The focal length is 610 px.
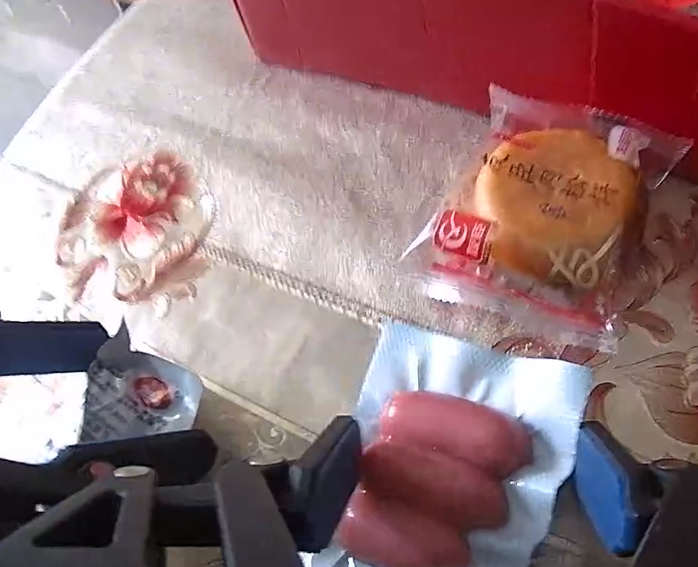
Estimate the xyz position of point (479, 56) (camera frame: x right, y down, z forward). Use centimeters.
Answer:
(4.4, -8.1, 20.4)

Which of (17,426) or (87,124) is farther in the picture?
(87,124)

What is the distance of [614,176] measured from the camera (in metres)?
0.175

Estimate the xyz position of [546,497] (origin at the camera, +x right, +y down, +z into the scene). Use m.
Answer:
(0.044, 0.050, 0.130)

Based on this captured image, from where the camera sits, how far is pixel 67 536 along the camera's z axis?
0.247 ft

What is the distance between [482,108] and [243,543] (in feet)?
0.635

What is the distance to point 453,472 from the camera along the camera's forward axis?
13.2 cm

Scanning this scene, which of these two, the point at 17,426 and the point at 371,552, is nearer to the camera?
the point at 371,552

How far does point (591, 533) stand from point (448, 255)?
91mm

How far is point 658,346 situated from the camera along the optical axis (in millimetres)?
167

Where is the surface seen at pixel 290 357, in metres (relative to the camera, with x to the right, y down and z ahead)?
(-0.019, 0.024, 0.197)

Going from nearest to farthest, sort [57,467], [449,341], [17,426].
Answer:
[57,467] < [449,341] < [17,426]

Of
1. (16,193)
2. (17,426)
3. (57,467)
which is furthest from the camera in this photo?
(16,193)

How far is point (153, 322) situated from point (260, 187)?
0.066 m

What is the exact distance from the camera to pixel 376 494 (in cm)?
13.5

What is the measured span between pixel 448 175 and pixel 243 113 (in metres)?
0.102

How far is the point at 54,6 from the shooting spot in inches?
45.59

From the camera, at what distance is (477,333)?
0.607 ft

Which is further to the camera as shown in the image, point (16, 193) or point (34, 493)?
point (16, 193)

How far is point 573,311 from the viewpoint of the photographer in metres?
0.166

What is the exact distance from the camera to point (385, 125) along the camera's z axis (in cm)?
24.1

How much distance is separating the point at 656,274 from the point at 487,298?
5.7cm

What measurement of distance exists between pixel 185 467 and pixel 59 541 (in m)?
0.089
